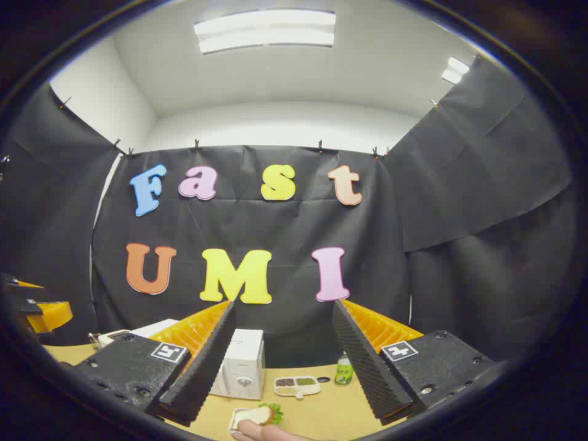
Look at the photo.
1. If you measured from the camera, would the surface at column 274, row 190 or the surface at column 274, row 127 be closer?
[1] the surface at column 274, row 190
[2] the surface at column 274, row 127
1
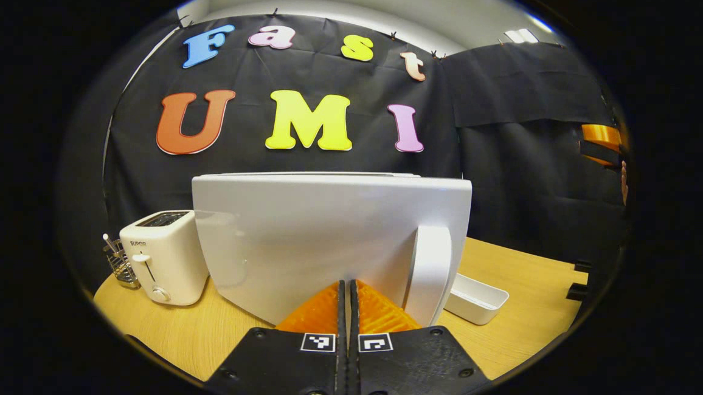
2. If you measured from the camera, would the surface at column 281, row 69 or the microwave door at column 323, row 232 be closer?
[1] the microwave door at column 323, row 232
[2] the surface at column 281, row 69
1
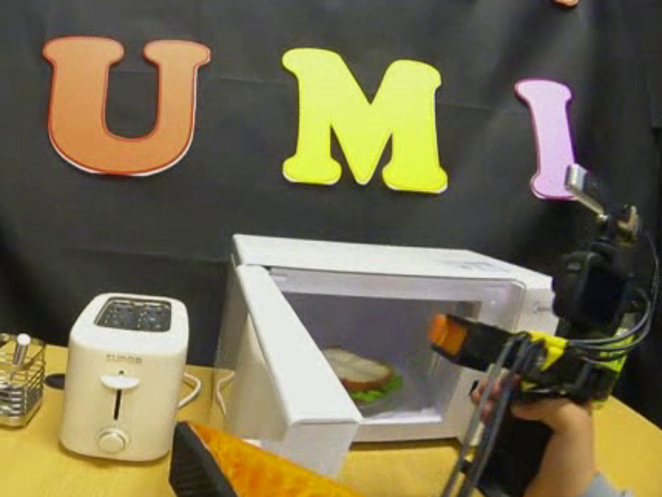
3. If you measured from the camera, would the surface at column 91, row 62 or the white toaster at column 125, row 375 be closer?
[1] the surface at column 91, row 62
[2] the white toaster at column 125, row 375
2
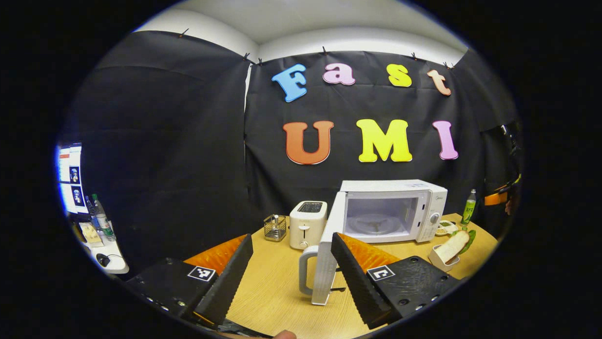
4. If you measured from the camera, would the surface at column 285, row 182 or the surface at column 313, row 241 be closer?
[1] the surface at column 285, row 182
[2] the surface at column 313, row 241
2
